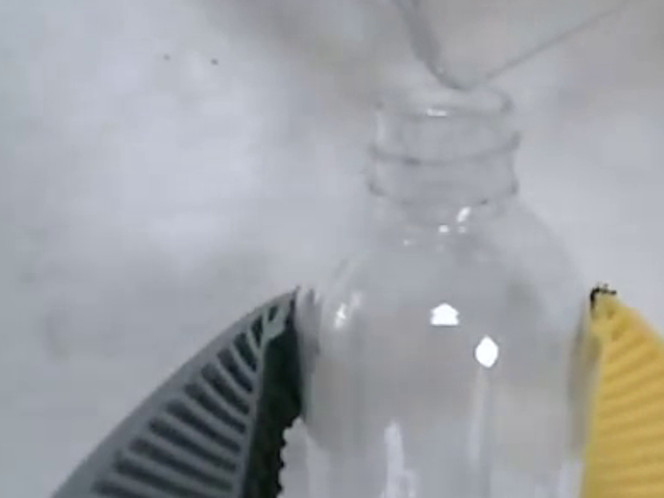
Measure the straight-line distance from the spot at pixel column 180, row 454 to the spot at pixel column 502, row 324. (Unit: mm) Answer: 54mm
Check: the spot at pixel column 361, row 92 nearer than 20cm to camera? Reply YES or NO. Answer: YES
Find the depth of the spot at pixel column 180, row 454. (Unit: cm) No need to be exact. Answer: 10cm
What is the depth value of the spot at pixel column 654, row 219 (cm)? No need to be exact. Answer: 13cm
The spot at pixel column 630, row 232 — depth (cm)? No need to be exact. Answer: 13cm
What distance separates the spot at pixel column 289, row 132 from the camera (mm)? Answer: 138mm
